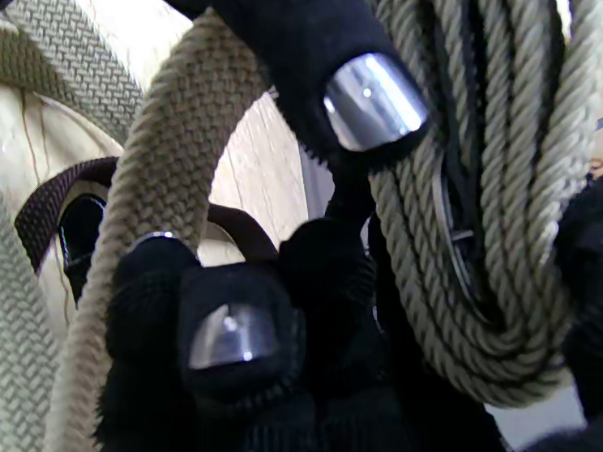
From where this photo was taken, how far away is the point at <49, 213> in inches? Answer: 8.9
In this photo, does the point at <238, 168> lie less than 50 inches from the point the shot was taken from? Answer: yes
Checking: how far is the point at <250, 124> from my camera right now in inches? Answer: 23.7
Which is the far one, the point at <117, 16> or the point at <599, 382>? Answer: point at <117, 16>
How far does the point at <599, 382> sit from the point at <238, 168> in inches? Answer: 18.7
